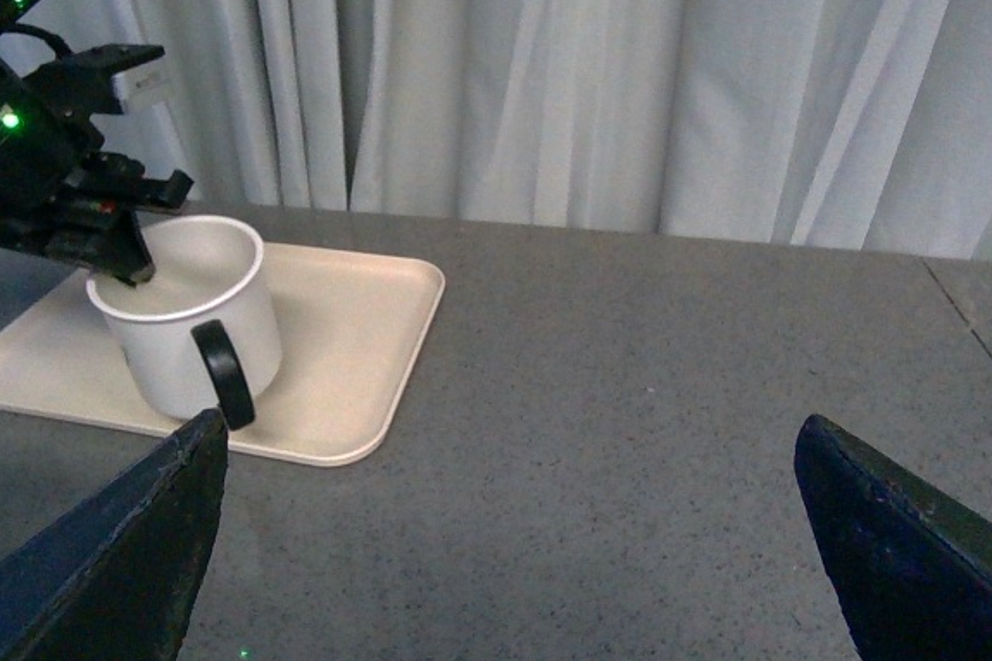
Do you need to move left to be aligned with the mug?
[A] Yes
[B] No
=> A
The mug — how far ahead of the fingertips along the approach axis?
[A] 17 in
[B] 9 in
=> B
